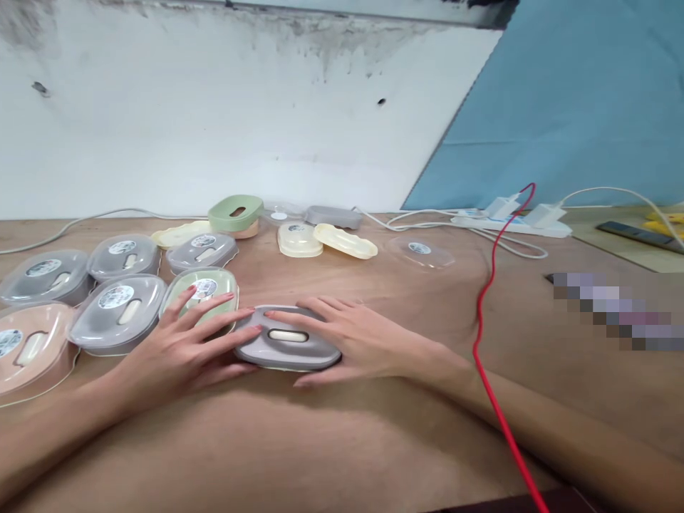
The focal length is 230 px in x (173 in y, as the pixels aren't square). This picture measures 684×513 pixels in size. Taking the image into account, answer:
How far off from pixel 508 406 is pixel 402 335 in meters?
0.098

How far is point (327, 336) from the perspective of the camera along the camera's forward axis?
25.5cm

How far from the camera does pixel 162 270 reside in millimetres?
338

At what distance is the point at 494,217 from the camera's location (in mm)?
677

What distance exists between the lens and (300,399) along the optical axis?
0.239 m

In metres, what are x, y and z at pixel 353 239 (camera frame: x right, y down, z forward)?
(0.021, -0.046, 0.488)

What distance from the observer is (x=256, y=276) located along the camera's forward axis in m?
0.376

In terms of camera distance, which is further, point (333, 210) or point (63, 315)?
point (333, 210)

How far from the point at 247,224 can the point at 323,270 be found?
0.194 m

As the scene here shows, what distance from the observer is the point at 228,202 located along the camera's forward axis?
1.435 ft

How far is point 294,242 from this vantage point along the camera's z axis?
45.4cm

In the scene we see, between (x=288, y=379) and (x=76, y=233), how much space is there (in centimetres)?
59.3

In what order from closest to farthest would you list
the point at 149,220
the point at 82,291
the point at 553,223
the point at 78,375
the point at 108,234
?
the point at 78,375 < the point at 82,291 < the point at 108,234 < the point at 149,220 < the point at 553,223

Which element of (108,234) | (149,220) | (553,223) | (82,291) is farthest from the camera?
(553,223)

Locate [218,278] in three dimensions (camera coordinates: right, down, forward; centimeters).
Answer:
(-17.5, 4.1, 29.3)

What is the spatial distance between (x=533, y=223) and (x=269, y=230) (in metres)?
0.632

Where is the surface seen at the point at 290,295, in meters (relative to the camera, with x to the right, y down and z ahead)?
(-0.082, 0.083, 0.351)

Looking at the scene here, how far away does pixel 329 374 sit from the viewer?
0.240 m

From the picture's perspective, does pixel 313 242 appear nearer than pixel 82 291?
No

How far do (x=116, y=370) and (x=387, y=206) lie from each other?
68.4cm

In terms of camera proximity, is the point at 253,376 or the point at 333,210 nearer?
the point at 253,376

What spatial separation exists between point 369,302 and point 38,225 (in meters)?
0.753

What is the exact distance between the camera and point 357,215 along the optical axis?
1.812ft
